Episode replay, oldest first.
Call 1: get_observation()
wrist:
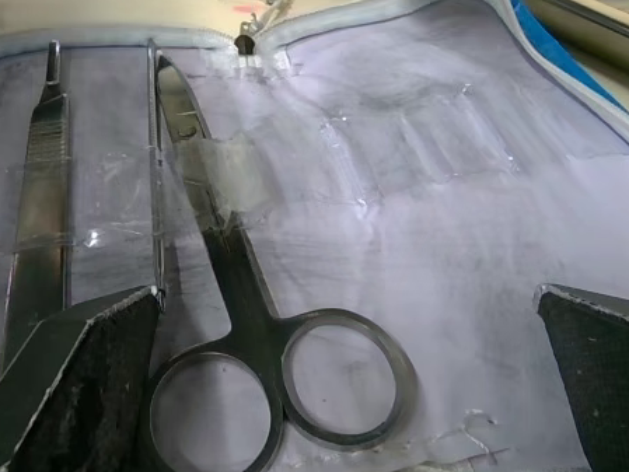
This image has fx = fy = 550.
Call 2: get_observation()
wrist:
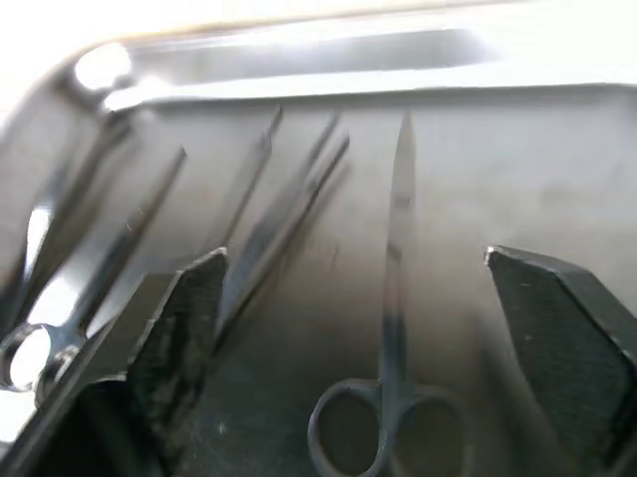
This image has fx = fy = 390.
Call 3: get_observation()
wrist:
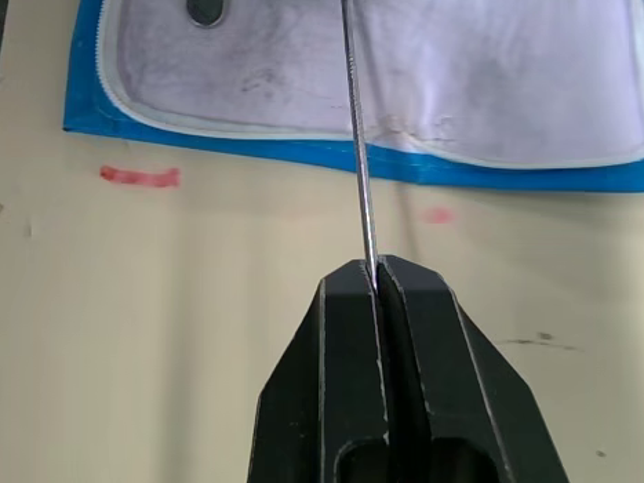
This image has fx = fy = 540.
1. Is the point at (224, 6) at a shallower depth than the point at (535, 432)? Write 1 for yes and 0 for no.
0
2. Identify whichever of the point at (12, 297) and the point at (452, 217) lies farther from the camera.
point at (452, 217)
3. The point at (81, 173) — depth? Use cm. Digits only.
13.2
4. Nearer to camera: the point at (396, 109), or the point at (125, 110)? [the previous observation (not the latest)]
point at (396, 109)
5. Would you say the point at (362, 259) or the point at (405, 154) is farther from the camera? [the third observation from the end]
point at (405, 154)
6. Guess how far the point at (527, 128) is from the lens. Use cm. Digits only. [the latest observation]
16.4
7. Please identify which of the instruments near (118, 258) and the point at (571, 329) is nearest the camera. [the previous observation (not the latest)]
point at (571, 329)
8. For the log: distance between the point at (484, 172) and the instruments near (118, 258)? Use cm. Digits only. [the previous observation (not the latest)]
13.8
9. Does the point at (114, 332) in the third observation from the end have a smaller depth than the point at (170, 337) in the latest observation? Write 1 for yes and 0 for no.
1
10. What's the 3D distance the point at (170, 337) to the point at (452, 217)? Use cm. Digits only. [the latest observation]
8.5
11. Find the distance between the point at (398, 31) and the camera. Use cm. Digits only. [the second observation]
16.1
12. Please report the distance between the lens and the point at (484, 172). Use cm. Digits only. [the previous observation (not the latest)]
13.4
